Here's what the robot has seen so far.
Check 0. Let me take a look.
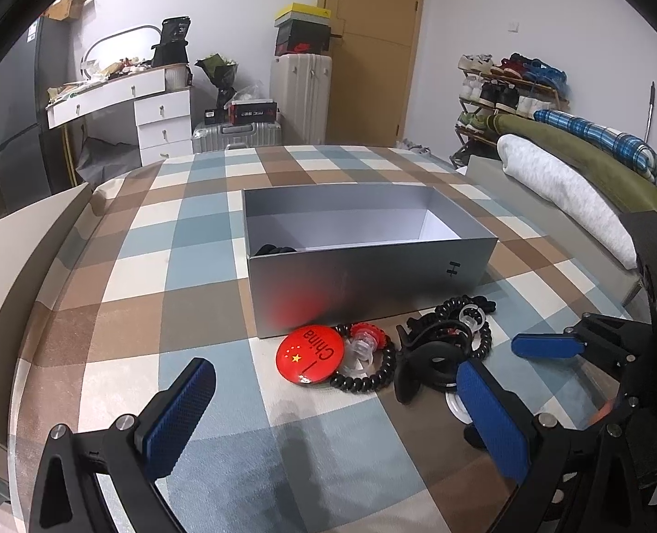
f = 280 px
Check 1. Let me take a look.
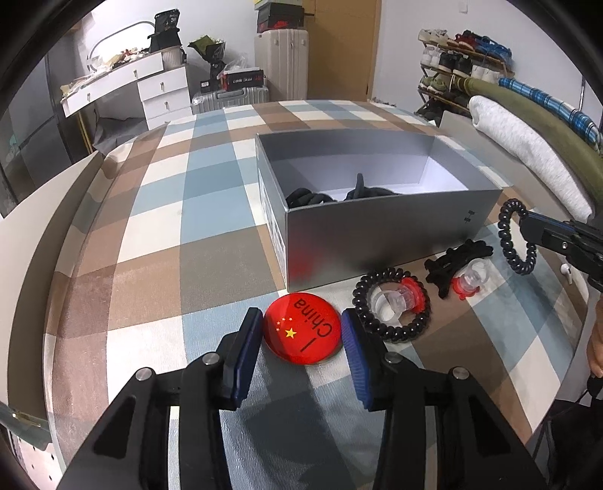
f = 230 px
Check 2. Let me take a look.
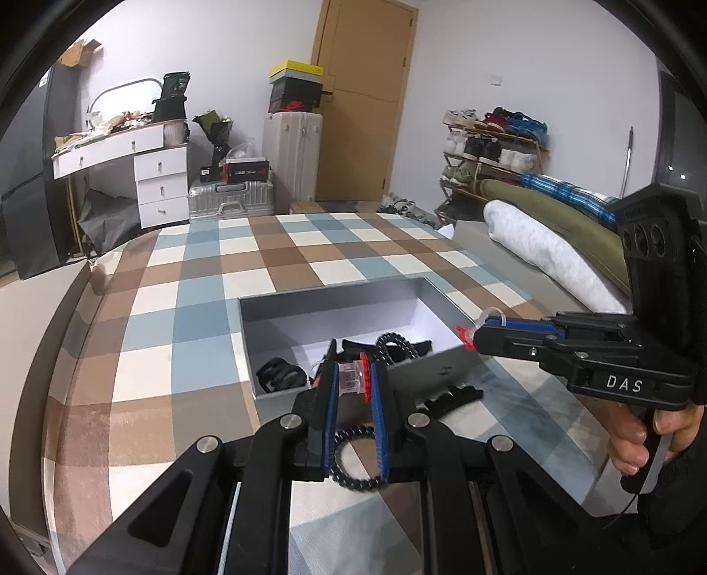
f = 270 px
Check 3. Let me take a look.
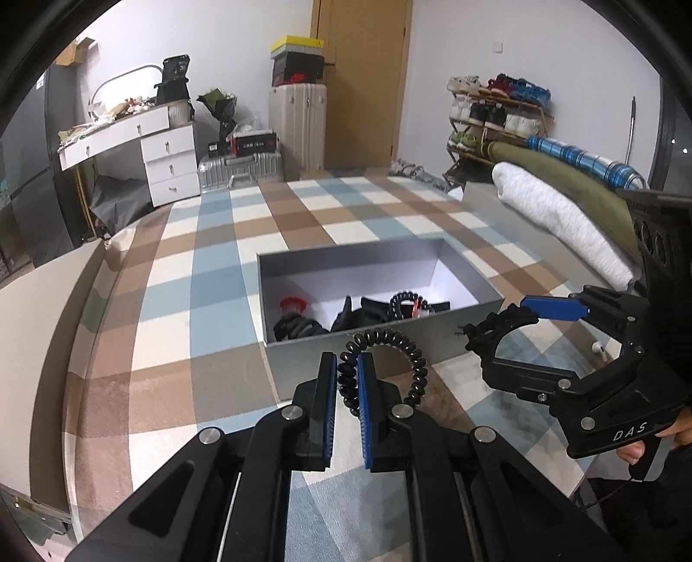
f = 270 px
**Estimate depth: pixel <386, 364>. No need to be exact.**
192 millimetres

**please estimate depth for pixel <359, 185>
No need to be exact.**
562 millimetres

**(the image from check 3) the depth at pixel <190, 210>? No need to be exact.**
427 millimetres

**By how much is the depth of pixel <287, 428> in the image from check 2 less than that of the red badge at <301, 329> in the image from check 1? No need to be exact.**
42 millimetres

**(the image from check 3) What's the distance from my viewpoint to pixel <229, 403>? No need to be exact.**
171 millimetres

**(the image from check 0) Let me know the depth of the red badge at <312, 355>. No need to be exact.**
158 millimetres

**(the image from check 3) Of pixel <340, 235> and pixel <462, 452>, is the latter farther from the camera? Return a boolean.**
False

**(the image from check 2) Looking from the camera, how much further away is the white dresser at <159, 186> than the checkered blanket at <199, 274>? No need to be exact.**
852 millimetres

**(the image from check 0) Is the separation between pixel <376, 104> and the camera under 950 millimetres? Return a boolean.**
False

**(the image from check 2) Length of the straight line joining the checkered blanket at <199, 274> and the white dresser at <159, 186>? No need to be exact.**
1403 millimetres

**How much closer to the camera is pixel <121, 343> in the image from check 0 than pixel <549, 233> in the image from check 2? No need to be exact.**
199 millimetres

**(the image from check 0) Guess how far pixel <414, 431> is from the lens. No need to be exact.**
133 millimetres

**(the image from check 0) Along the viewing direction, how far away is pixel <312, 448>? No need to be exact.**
123 millimetres

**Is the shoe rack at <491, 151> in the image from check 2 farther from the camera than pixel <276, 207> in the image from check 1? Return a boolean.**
True

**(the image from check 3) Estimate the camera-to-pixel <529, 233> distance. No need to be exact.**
403 millimetres

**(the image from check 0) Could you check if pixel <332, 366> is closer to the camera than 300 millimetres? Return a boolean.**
True

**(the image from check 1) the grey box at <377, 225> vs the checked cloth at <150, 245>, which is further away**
The checked cloth

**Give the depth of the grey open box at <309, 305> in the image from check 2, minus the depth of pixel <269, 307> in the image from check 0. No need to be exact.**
70 millimetres

